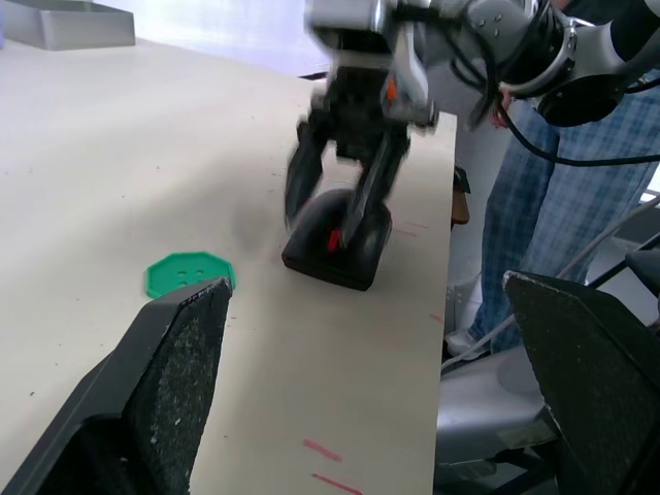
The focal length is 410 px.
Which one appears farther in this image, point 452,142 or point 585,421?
point 452,142

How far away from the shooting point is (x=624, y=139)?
2.475ft

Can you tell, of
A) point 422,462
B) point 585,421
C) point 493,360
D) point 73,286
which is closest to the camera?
point 585,421

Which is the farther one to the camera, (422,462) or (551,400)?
(422,462)

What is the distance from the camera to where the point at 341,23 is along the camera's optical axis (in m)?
0.190

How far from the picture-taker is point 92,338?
180 millimetres

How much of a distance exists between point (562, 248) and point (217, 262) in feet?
2.716

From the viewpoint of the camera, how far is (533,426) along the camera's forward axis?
35.6 centimetres

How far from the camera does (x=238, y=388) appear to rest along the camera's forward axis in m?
0.172

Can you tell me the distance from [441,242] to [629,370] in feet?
0.855

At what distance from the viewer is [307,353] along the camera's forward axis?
0.197 m

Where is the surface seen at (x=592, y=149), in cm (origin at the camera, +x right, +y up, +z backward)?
(51.2, 19.4, -79.5)

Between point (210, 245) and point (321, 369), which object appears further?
point (210, 245)

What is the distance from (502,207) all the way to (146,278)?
0.892m

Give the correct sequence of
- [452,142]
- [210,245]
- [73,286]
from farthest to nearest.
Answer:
[452,142] > [210,245] > [73,286]

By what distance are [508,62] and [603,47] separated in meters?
0.080

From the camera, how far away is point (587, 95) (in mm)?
317

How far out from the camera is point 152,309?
7.4cm

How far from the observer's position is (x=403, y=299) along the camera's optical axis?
0.248 metres

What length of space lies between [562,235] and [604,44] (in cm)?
63.0

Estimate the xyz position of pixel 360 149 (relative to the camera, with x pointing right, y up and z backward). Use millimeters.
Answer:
(18, 62, -256)

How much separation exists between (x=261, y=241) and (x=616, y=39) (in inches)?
11.64

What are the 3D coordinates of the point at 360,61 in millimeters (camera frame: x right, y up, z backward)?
(15, 100, -218)
